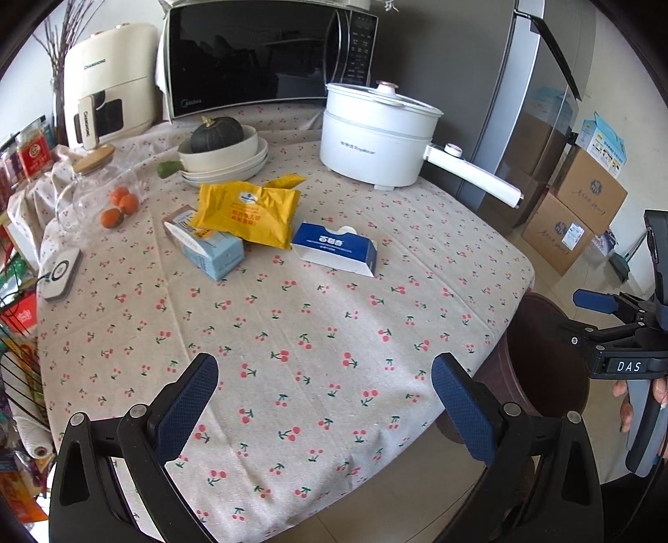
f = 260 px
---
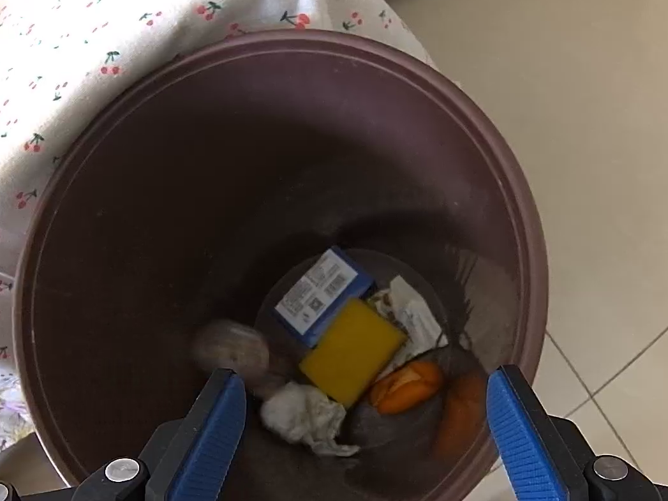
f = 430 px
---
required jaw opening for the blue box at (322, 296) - 48 mm
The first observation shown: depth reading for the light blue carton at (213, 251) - 264 mm
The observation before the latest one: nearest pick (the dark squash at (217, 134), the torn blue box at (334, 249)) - the torn blue box
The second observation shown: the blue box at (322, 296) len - 85 mm
